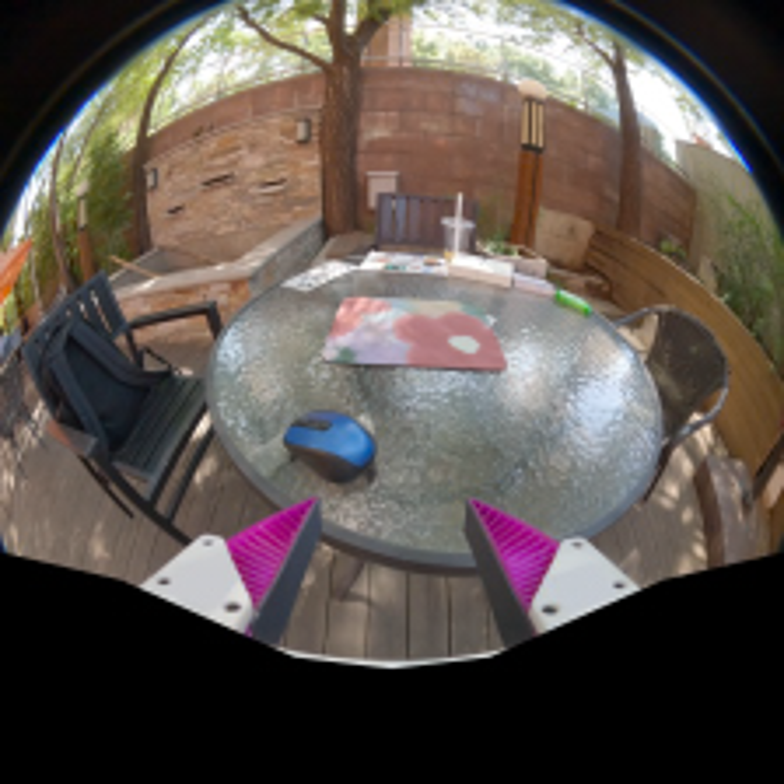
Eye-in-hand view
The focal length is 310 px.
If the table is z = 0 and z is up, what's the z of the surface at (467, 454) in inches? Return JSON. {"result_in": 0.0}
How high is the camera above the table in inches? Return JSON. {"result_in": 9.4}
